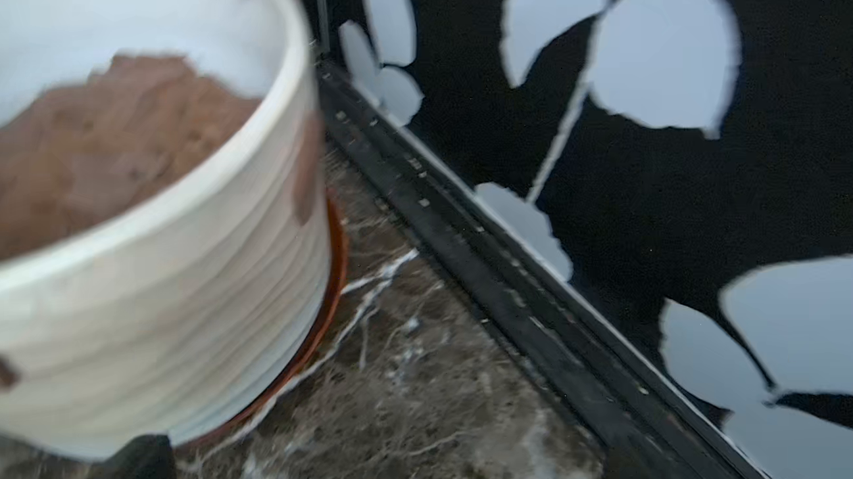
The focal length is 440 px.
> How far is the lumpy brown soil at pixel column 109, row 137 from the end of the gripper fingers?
roughly 7.8 inches
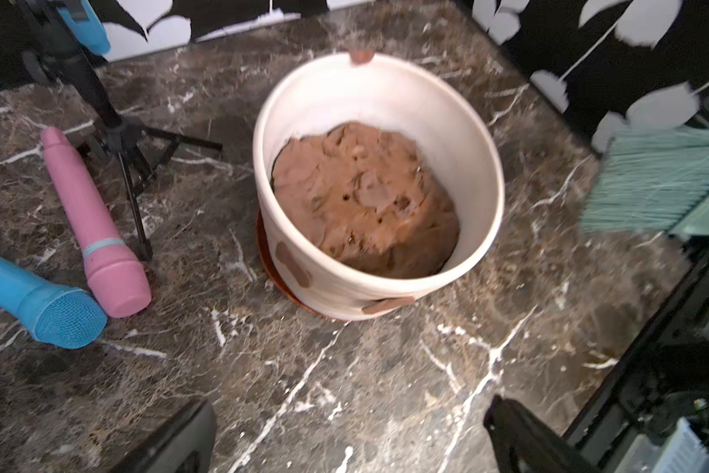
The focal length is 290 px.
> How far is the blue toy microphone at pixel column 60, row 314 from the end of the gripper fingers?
roughly 11.8 inches
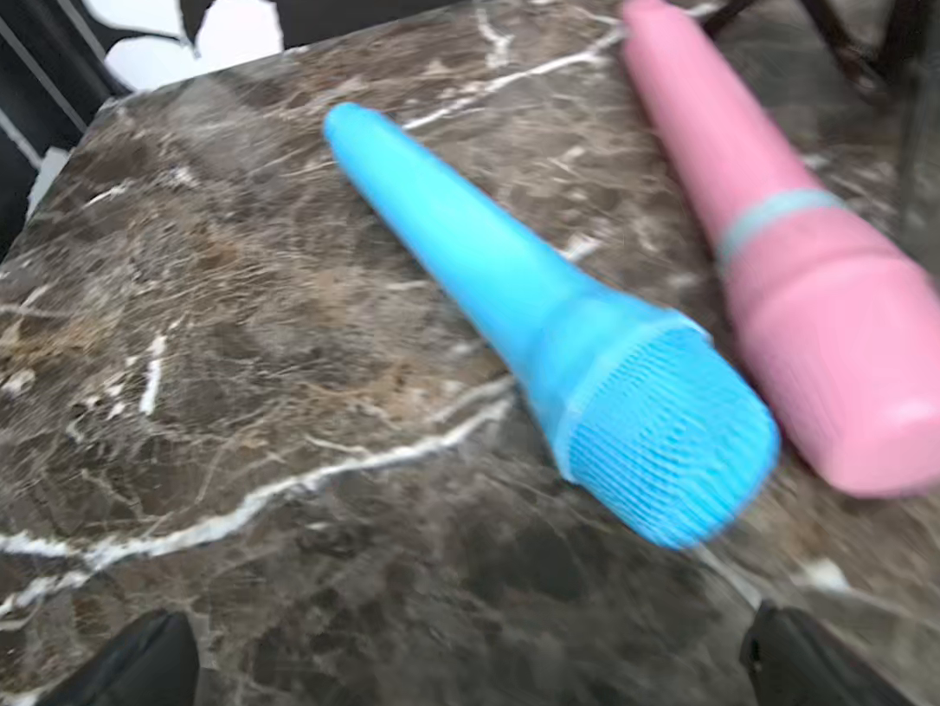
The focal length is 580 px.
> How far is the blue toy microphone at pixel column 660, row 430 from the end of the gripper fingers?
roughly 2.3 inches
